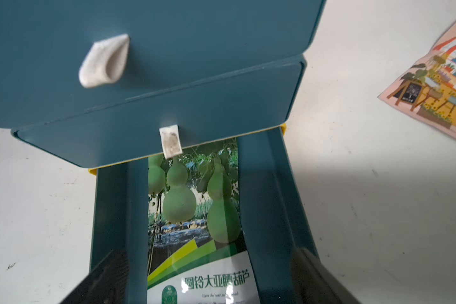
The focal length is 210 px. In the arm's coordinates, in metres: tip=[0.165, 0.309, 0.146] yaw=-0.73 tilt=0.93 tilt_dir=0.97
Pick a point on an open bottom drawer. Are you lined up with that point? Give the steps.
Open bottom drawer: pixel (273, 213)
Spot straight below the gripper: (228, 256)
Gap right in the image ≈ 0.050 m
Gap up in the image ≈ 0.039 m
Image right, in the arm's axes = (cos(yaw), sin(yaw)) = (cos(-0.73), sin(-0.73)) = (0.745, -0.667)
Image up, in the arm's axes = (-sin(yaw), cos(yaw)) = (0.667, 0.745)
Move = gap right × image right + gap up × image up = 0.050 × (0.745, -0.667) + 0.039 × (0.667, 0.745) = (0.063, -0.004) m
Goal = tip + move = (0.165, 0.309) + (0.063, -0.004) = (0.228, 0.305) m
Distance to move = √(0.063² + (-0.004)²) = 0.063 m
Lined up (within 0.02 m)? 0.063 ≥ 0.02, so no
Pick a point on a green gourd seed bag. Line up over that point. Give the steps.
Green gourd seed bag: pixel (198, 229)
Spot straight below the gripper: (228, 256)
Gap right in the image ≈ -0.031 m
Gap up in the image ≈ 0.023 m
Image right, in the arm's axes = (cos(yaw), sin(yaw)) = (cos(-0.73), sin(-0.73)) = (0.745, -0.667)
Image up, in the arm's axes = (-sin(yaw), cos(yaw)) = (0.667, 0.745)
Move = gap right × image right + gap up × image up = -0.031 × (0.745, -0.667) + 0.023 × (0.667, 0.745) = (-0.008, 0.038) m
Goal = tip + move = (0.165, 0.309) + (-0.008, 0.038) = (0.157, 0.347) m
Distance to move = √((-0.008)² + 0.038²) = 0.039 m
Lined up already (within 0.02 m)? 0.039 ≥ 0.02, so no
